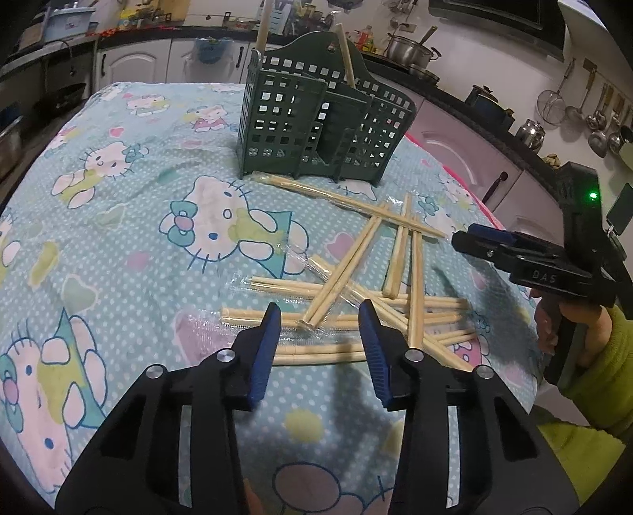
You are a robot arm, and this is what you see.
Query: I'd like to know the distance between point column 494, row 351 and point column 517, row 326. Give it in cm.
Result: 7.7 centimeters.
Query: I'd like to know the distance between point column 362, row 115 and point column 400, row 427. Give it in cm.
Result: 26.1 centimeters.
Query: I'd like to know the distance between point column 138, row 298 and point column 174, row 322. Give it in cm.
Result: 2.8 centimeters.
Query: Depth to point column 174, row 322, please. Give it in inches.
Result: 4.5 inches.
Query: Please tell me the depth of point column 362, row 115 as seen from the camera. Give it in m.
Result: 0.214 meters.
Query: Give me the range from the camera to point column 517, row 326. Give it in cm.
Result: 20.2 centimeters.
